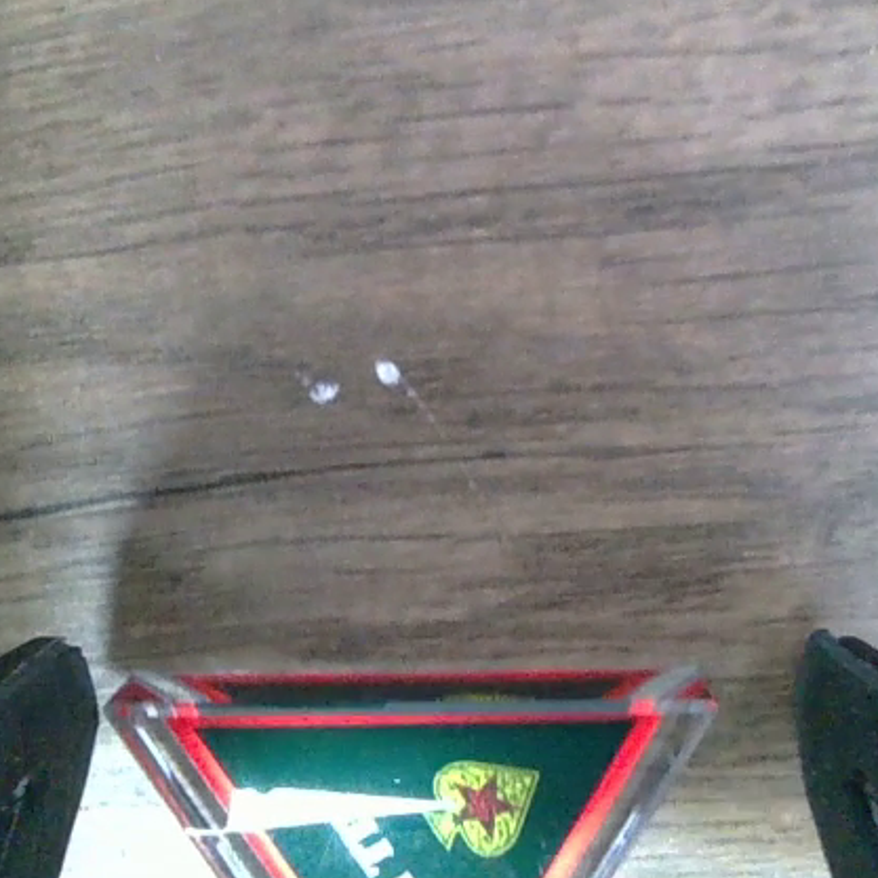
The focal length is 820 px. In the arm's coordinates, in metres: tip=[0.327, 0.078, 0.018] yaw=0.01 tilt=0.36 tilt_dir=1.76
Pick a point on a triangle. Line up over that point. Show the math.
Triangle: pixel (413, 782)
Spot straight below the gripper: (445, 674)
Offset right in the image ≈ -0.003 m
Offset up in the image ≈ -0.012 m
Image right, in the arm's axes = (cos(yaw), sin(yaw)) = (cos(0.01), sin(0.01)) = (1.000, 0.010)
Image up, in the arm's axes = (-sin(yaw), cos(yaw)) = (-0.010, 1.000)
Move = offset right × image right + offset up × image up = -0.003 × (1.000, 0.010) + (-0.012) × (-0.010, 1.000) = (-0.003, -0.012) m
Target = tip + move = (0.327, 0.078) + (-0.003, -0.012) = (0.324, 0.066) m
Distance to move = √((-0.003)² + (-0.012)²) = 0.012 m
Lined up already (within 0.02 m)? 0.012 < 0.02, so yes
